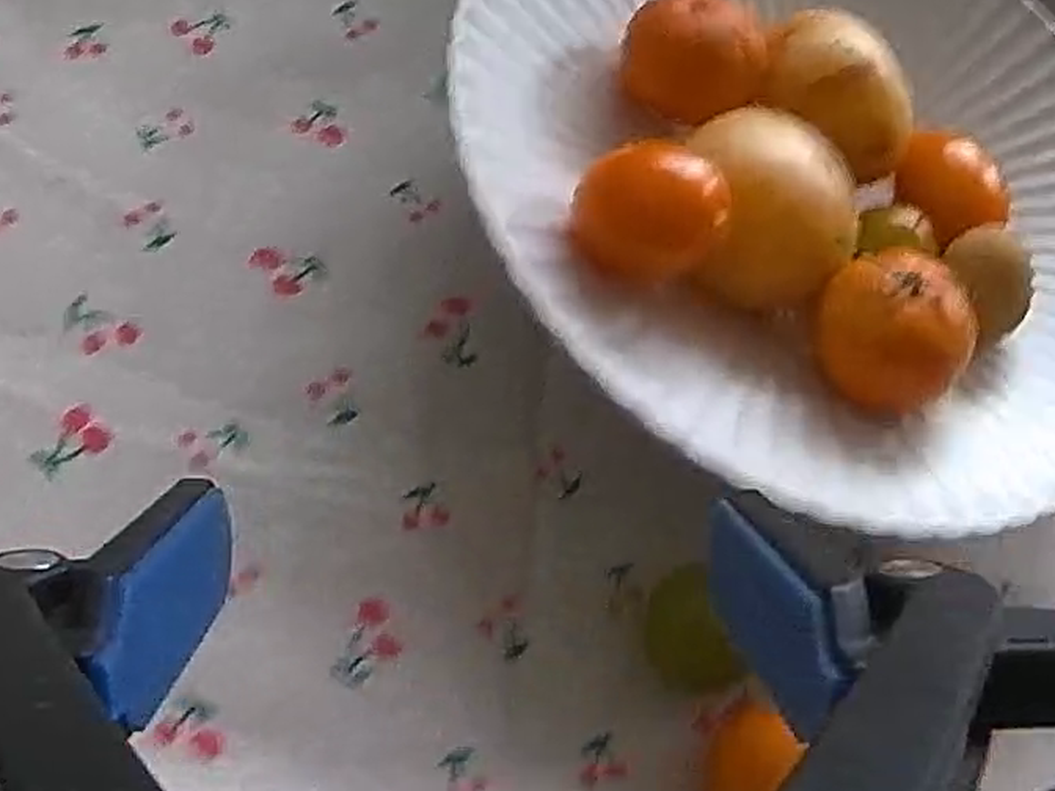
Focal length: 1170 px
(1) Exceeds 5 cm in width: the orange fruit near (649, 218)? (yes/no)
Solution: no
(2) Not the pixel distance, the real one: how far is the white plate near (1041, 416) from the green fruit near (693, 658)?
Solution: 10.7 cm
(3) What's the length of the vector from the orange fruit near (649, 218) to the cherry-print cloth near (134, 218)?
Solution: 12.1 cm
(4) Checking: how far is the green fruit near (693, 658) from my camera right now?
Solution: 23.0 cm
